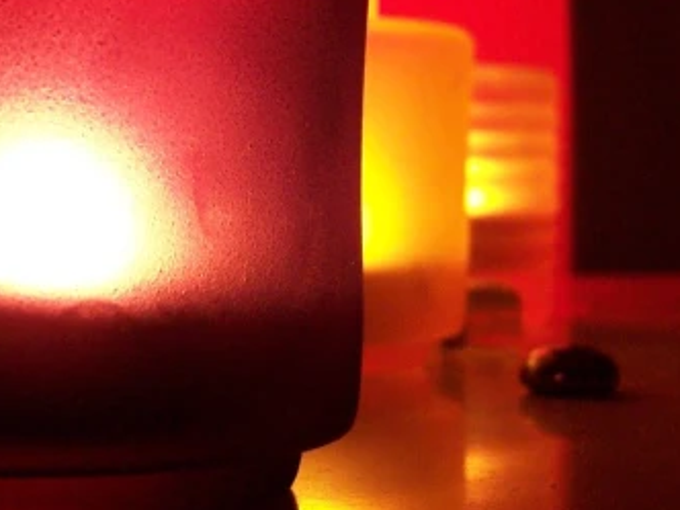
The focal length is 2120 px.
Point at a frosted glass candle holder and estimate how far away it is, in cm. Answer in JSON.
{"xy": [37, 189], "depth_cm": 26.7}
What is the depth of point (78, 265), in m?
0.269
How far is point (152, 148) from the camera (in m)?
0.270
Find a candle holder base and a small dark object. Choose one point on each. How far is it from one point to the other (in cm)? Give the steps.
Candle holder base: pixel (35, 496), depth ≈ 27.6 cm
Small dark object: pixel (570, 371), depth ≈ 40.7 cm
Offset across the image ≈ 8.9 cm
Depth offset = 40.7 - 27.6 = 13.1 cm
Total distance = √(offset across the image² + depth offset²) = √(8.9² + 13.1²) = 15.8 cm
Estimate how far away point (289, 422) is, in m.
0.282
